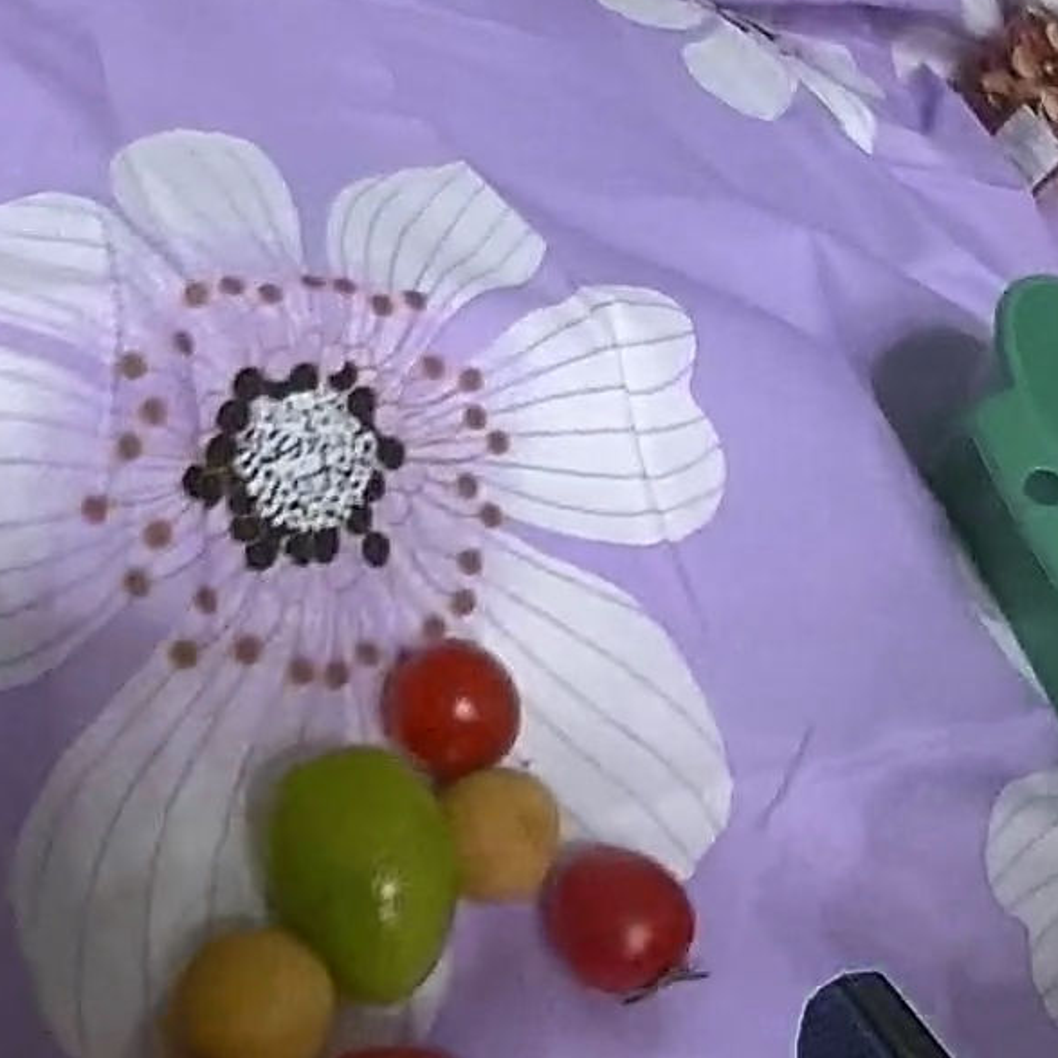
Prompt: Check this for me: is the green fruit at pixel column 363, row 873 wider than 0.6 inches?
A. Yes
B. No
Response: A

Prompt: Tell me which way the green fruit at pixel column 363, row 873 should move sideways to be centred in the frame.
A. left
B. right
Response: B

